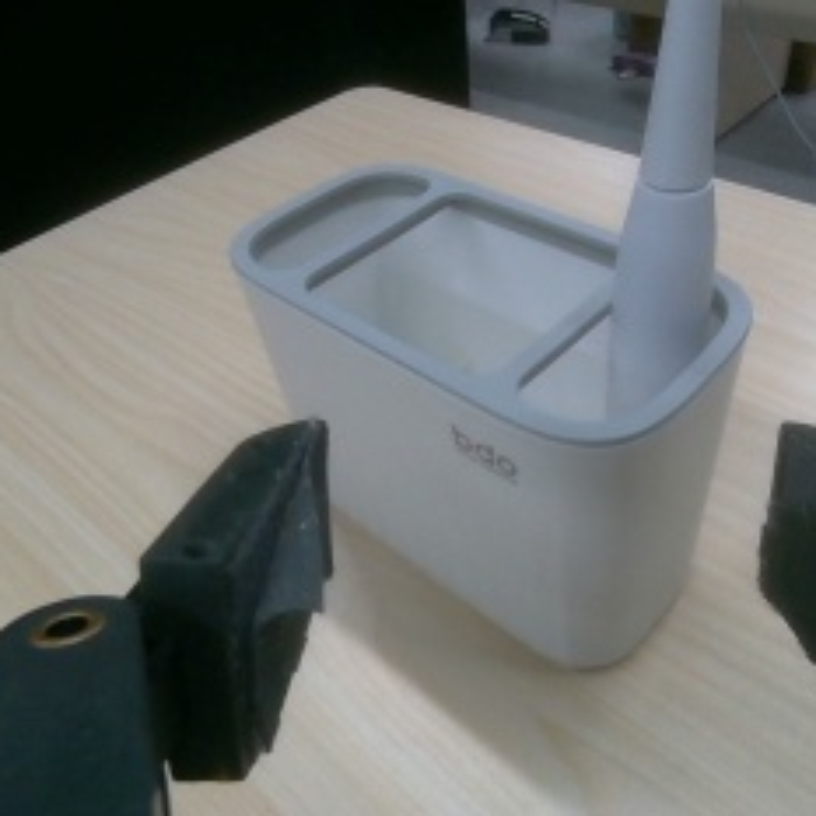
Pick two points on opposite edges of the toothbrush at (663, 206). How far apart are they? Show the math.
Actual span ≈ 1.7 cm
Edge pixels: (630, 204), (711, 209)
Apparent span = √((711 − 630)² + (209 − 204)²) = 81 px
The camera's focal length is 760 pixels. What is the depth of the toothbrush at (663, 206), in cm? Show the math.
Distance from the camera = focal length × actual span / apparent span = 760 × 1.7 / 81 = 16.0 cm
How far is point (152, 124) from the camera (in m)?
0.994
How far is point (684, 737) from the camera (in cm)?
22.9
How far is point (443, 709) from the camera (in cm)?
24.1
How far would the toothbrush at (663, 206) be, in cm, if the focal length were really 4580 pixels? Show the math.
Distance from the camera = focal length × actual span / apparent span = 4580 × 1.7 / 81 = 96.1 cm
